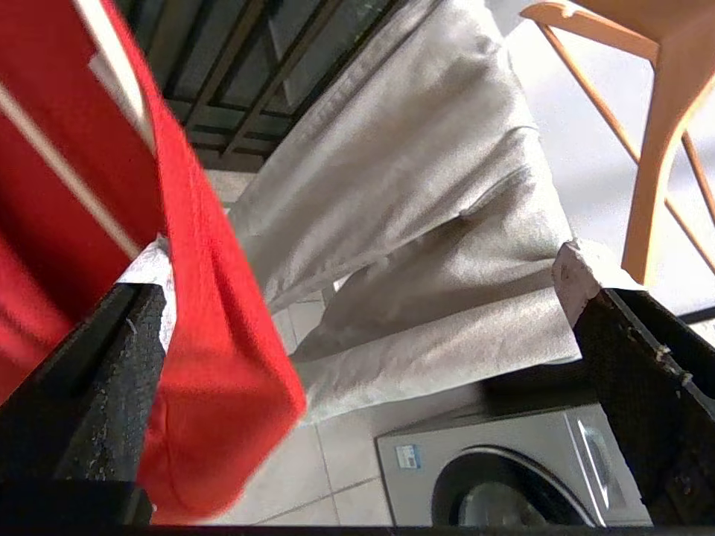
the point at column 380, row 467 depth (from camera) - 128 cm
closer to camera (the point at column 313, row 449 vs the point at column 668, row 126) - the point at column 668, row 126
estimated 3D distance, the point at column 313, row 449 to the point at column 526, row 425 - 50 cm
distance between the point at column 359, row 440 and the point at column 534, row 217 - 102 cm
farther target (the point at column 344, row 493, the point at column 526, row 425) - the point at column 344, row 493
